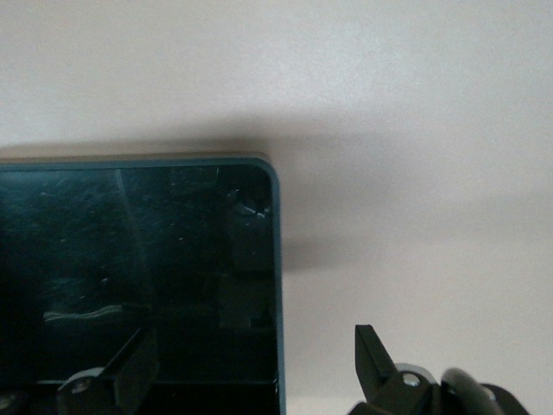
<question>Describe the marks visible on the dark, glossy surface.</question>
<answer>Faint scratches, specks and pale smudges</answer>
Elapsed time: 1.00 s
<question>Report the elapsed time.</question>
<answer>The elapsed time is 1.00 s.</answer>
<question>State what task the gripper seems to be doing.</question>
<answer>The gripper seems to be positioned over a dark, round-cornered object, perhaps to handle it or something in it.</answer>
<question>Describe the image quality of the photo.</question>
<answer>Slightly grainy and soft</answer>
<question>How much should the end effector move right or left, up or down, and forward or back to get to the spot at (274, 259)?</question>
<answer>0.8 centimetres to the right / 0.5 centimetres up / 11.2 centimetres forward</answer>
